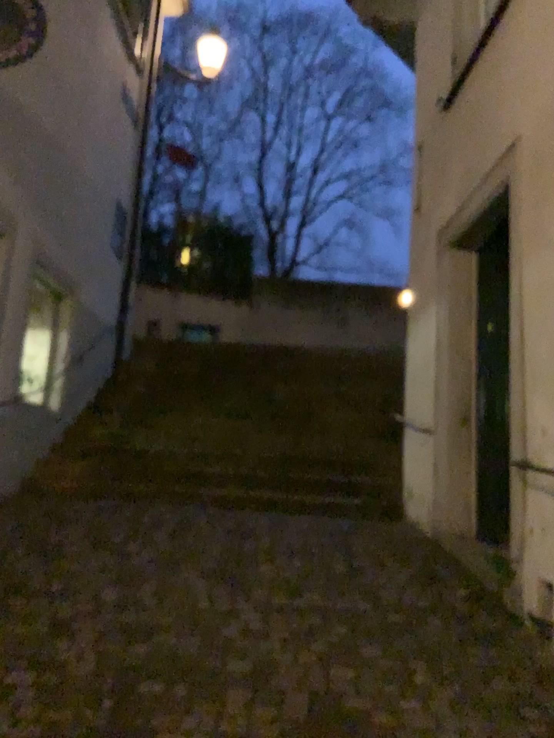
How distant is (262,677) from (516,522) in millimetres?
1539

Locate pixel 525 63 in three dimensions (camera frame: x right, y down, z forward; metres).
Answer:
(1.36, -1.62, 3.39)

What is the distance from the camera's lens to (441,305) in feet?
15.4

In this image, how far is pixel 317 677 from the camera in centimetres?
231

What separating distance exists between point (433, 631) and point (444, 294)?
8.44 feet

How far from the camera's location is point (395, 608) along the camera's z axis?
3.10 metres

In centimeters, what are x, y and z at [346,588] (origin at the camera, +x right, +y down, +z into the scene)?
(38, 122, 335)

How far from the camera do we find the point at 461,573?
3.66 metres

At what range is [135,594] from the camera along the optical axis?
3102 mm

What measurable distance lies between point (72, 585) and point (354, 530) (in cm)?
213

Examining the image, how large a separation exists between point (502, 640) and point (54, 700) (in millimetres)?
1906

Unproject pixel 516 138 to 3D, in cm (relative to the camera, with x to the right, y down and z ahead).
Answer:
(132, -122, 343)

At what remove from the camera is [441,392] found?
4.64 m

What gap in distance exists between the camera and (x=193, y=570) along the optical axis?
11.5 feet

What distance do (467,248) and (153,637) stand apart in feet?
10.8

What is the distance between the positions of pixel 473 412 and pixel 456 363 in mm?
397

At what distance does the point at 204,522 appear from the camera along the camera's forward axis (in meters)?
4.60

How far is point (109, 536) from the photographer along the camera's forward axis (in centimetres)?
410
